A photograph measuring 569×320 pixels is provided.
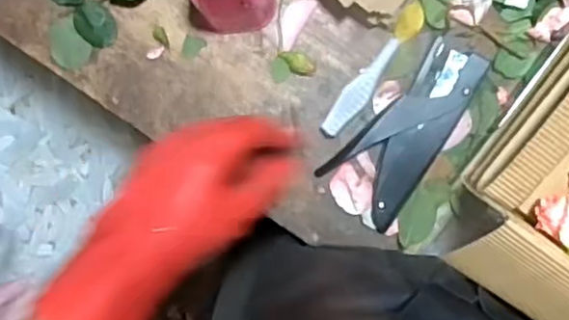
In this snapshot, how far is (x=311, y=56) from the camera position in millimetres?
545

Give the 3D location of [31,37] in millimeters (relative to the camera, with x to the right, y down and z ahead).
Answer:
(-214, -104, 554)

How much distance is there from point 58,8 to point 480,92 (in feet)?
1.15

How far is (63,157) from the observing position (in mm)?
1038

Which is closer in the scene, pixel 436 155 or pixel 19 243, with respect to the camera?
pixel 436 155

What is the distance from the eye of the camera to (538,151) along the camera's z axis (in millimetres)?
429

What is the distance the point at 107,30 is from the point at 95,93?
0.05m

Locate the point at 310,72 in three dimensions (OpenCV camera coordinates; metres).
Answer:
(0.021, -0.071, 0.541)

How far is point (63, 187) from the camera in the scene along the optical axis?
104.9cm

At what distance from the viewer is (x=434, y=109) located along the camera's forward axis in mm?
524

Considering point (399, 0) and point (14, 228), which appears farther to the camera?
point (14, 228)

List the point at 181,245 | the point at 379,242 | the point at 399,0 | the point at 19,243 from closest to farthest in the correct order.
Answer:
the point at 181,245 → the point at 399,0 → the point at 379,242 → the point at 19,243

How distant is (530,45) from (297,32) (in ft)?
0.60

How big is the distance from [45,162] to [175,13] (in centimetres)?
59.1

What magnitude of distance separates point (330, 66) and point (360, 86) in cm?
3.4

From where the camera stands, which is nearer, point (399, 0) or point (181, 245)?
point (181, 245)

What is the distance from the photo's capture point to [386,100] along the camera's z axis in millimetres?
543

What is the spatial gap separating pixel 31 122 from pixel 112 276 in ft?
2.46

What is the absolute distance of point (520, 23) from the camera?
1.737ft

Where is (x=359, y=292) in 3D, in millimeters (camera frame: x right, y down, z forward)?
(51, 91, 455)

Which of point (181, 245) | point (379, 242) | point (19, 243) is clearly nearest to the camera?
point (181, 245)

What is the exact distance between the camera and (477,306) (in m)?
0.42

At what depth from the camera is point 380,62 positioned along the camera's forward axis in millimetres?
528
